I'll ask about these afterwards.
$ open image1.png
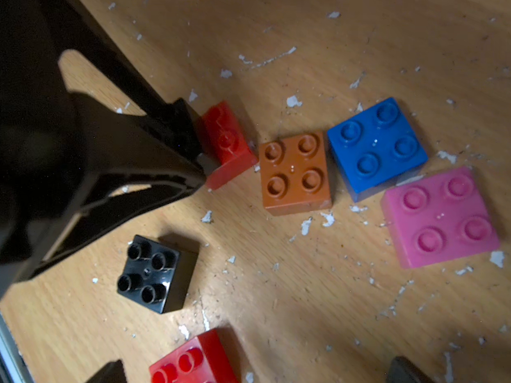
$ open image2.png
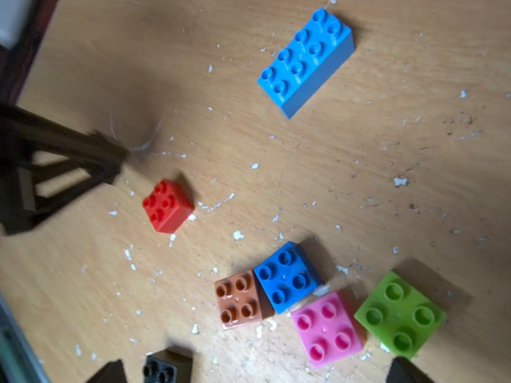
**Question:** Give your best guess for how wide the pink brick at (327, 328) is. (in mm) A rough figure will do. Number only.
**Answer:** 31

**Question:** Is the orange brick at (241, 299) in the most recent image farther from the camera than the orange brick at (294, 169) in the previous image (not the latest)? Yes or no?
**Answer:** Yes.

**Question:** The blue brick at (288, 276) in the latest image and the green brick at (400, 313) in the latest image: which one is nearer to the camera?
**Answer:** green brick

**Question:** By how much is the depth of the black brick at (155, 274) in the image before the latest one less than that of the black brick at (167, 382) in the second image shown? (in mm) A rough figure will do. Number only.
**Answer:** 54

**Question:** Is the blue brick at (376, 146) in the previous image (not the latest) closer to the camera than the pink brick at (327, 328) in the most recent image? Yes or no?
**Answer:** Yes.

